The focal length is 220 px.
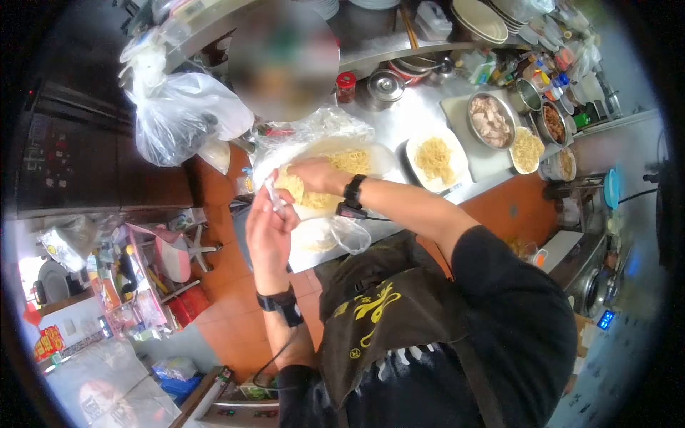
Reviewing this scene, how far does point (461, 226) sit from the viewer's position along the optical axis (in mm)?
324

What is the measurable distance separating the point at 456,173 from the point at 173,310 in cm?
195.1

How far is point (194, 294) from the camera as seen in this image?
56.63 inches

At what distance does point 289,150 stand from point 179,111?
1.348 ft

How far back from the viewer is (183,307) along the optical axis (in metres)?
1.260

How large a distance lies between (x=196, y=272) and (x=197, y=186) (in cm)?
73.0

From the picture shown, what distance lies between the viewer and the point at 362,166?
26.14 inches

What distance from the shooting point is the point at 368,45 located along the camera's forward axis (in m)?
0.440

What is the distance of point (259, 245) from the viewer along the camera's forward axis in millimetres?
290

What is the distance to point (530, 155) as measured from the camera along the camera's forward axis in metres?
0.624

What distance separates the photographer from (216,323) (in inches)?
57.94

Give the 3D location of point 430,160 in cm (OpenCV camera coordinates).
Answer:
(29.6, -18.5, 66.3)

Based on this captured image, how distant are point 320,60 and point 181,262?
1.476 meters

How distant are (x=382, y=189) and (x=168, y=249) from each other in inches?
61.29

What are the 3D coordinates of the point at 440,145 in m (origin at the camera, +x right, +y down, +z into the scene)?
(0.329, -0.236, 0.647)

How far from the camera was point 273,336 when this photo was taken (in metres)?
0.359

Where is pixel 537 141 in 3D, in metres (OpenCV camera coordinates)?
(0.828, -0.315, 0.595)
